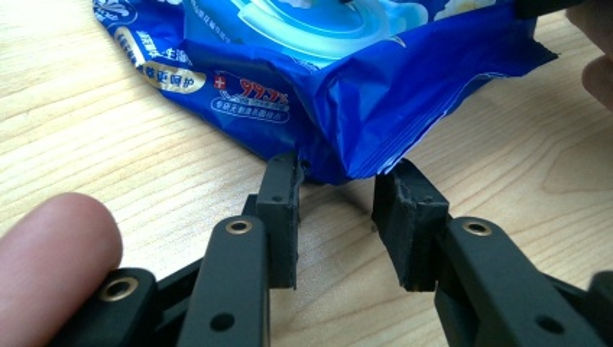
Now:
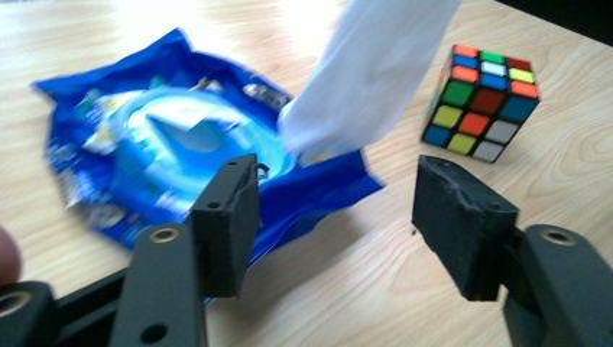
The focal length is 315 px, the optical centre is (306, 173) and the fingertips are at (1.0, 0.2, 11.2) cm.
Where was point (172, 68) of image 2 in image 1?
out of view
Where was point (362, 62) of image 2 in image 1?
out of view
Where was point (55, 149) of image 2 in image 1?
[105, 2]
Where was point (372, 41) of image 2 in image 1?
out of view
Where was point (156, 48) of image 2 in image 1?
out of view
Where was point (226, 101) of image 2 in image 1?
out of view
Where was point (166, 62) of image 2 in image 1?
out of view
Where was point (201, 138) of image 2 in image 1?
out of view
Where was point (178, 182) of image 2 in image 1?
[282, 30]
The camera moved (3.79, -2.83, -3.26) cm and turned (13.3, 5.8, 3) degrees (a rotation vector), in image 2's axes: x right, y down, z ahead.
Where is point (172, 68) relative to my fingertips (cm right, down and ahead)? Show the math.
In image 1: out of view, so can't triangulate
Estimated depth ~ 24.6 cm
Right of the camera = (x - centre x) * depth / focal length = (172 - 306) * 24.6 / 315 = -10.5 cm
Down from the camera = (y - centre y) * depth / focal length = (68 - 173) * 24.6 / 315 = -8.2 cm
From the fingertips = (right, down, depth) - fingertips = (-10.5, -8.2, 24.6) - (1.0, 0.2, 11.2) = (-11.5, -8.4, 13.4) cm
Between the fingers? no
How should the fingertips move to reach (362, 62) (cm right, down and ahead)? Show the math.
In image 1: out of view, so can't triangulate
Estimated depth ~ 13.5 cm
Right of the camera = (x - centre x) * depth / focal length = (362 - 306) * 13.5 / 315 = 2.4 cm
Down from the camera = (y - centre y) * depth / focal length = (62 - 173) * 13.5 / 315 = -4.8 cm
From the fingertips = (right, down, depth) - fingertips = (2.4, -4.8, 13.5) - (1.0, 0.2, 11.2) = (1.4, -5.0, 2.3) cm
Between the fingers? no
